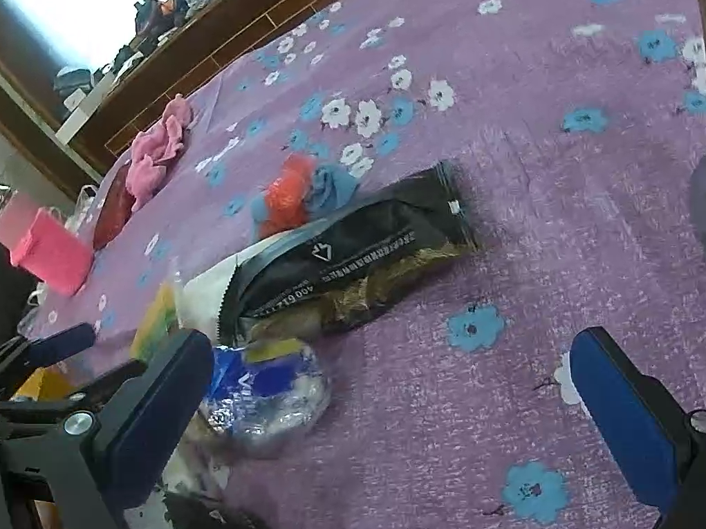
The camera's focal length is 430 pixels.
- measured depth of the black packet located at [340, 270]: 18.7 cm
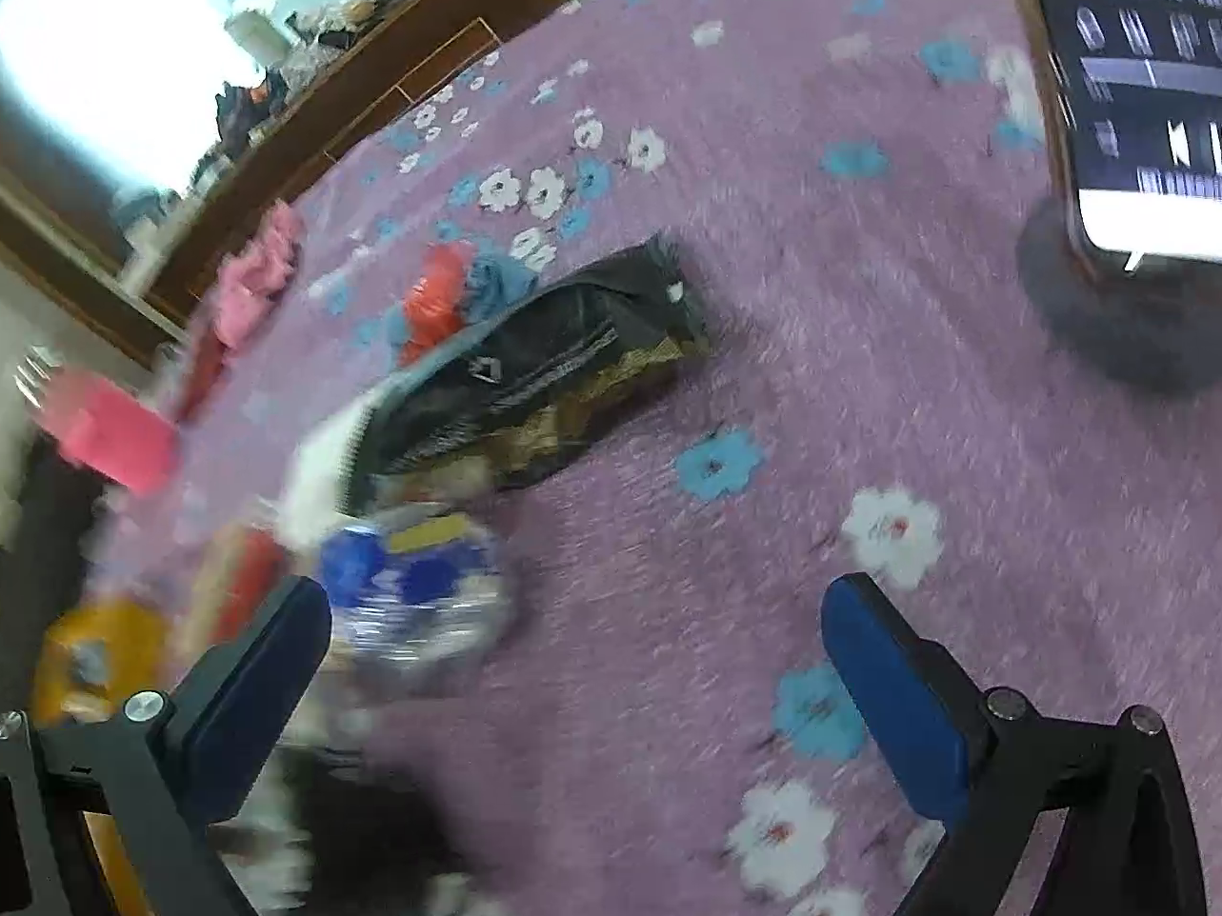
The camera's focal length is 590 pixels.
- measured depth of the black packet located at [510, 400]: 17.7 cm
